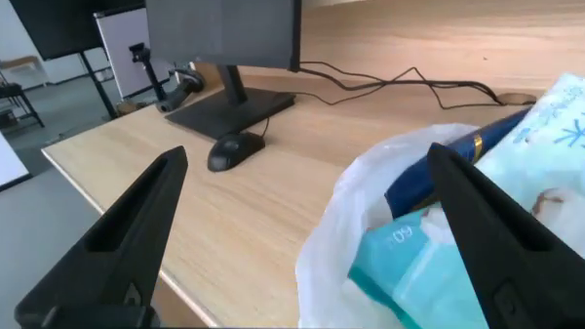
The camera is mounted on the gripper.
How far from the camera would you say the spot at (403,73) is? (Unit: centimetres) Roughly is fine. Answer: 58 centimetres.
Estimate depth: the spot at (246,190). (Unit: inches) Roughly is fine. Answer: 15 inches.
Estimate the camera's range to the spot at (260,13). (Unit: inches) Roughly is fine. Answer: 17 inches.
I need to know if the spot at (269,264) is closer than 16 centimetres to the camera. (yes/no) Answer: No.
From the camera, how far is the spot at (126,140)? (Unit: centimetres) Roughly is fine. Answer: 62 centimetres.
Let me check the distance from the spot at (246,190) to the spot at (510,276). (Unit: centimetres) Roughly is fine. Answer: 33 centimetres.
